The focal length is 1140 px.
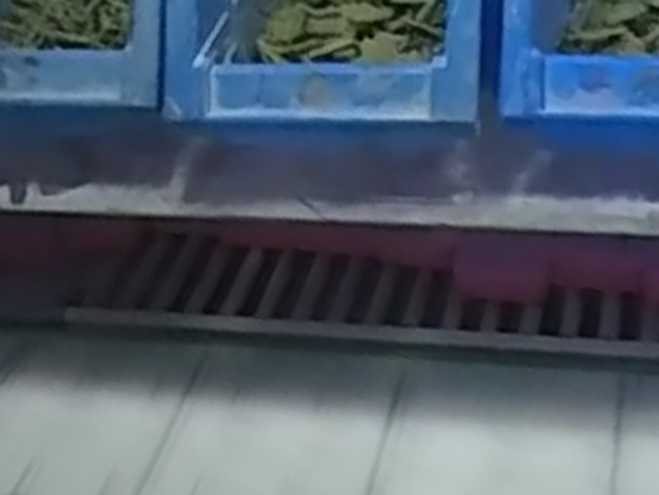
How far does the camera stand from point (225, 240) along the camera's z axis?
0.599 meters

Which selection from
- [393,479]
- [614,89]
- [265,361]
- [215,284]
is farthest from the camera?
[215,284]

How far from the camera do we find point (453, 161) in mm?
452

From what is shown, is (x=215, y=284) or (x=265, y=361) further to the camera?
(x=215, y=284)

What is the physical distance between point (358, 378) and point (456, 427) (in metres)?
0.058

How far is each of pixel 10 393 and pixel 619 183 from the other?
0.952 ft

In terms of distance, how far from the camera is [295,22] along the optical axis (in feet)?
1.638

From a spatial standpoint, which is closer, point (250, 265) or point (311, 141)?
point (311, 141)

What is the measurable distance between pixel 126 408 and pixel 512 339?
6.89 inches

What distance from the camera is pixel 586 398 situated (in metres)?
0.479

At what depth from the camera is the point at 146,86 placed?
17.68 inches

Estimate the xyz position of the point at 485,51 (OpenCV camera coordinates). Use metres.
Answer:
(0.057, -0.072, 0.417)

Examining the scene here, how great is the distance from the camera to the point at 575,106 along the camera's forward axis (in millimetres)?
410

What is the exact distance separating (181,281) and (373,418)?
0.151 meters

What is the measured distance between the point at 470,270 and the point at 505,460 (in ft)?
0.366

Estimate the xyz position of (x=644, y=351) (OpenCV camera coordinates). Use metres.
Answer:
(0.141, 0.046, 0.501)

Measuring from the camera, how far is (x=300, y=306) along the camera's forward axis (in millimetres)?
566

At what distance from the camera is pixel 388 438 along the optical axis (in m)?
0.477

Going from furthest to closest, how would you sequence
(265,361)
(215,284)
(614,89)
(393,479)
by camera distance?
1. (215,284)
2. (265,361)
3. (393,479)
4. (614,89)

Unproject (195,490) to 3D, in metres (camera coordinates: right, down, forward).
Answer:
(-0.054, 0.099, 0.474)

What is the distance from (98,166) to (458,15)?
0.169 metres

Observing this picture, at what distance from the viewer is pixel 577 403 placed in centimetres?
47.7

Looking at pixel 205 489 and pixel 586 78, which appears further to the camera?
pixel 205 489
